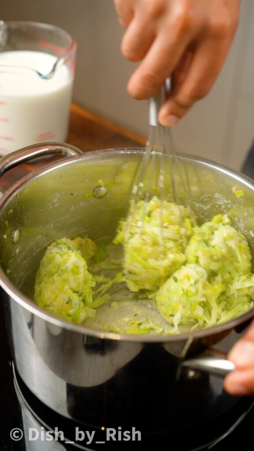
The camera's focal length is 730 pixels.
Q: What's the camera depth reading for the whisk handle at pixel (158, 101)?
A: 0.582 metres.
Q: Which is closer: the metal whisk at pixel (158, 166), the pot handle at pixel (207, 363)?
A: The pot handle.
